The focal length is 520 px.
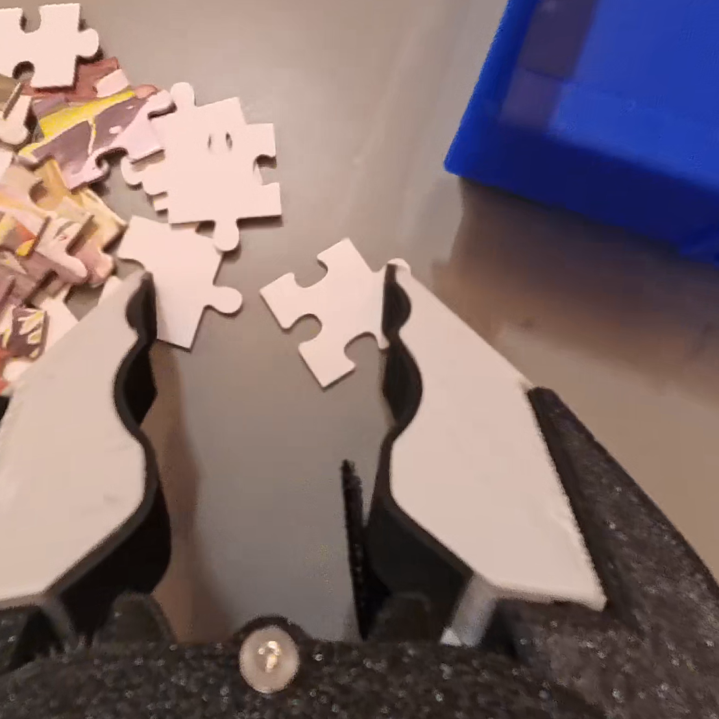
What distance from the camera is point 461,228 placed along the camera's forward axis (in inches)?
6.47

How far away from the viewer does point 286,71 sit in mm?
164

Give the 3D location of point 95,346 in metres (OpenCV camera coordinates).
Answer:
(-0.052, -0.003, 0.094)

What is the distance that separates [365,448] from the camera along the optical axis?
0.150m

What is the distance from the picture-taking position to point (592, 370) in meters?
0.163

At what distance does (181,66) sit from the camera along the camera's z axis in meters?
0.158

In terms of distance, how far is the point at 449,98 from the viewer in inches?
6.71

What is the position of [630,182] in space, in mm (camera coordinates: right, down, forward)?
(58, -40, 125)

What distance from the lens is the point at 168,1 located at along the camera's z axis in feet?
0.528

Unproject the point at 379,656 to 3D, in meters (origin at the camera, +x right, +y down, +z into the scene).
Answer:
(0.001, 0.029, 0.055)

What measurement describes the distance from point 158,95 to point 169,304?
0.068m

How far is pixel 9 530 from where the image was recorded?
0.063m

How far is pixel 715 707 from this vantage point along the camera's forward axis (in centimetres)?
6.0

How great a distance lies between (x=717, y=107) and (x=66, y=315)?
0.212m
